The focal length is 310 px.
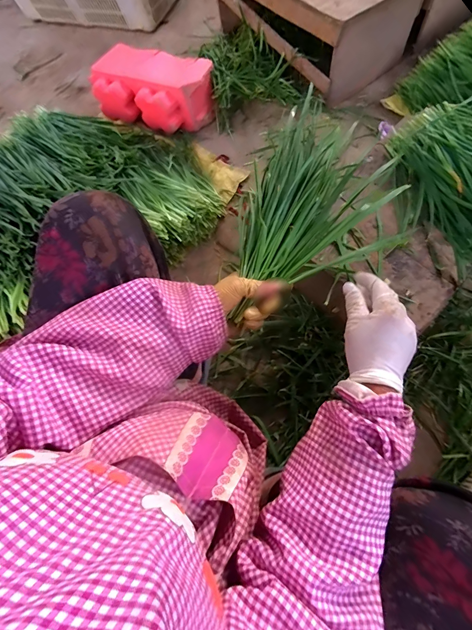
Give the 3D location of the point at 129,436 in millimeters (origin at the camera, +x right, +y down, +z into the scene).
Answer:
(-100, 113, 328)

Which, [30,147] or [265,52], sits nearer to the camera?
[30,147]

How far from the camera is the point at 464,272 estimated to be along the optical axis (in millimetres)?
512

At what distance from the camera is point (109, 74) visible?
87.2cm

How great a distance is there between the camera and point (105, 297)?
1.163 feet

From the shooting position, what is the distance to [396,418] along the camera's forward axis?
0.28 metres

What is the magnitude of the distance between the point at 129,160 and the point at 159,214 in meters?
0.22

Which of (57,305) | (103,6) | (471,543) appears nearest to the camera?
(471,543)

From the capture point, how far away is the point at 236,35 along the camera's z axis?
3.565 ft

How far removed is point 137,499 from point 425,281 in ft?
1.69

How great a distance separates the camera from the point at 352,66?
0.81 metres

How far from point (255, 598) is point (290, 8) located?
3.847ft

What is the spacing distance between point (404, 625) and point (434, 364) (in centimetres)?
51.2

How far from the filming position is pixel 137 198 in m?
0.74

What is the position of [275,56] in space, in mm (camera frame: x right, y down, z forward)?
(130, -857, 928)

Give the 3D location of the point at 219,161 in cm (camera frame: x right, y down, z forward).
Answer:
(-4.5, -45.6, 87.9)

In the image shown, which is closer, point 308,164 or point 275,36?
point 308,164

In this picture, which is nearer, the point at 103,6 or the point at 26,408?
the point at 26,408

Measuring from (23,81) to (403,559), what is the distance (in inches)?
65.74

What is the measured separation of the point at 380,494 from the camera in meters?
0.27

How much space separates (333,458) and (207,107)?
1014 millimetres

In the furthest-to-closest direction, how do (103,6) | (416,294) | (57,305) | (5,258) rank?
(103,6)
(5,258)
(416,294)
(57,305)

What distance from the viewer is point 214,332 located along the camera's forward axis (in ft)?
1.22
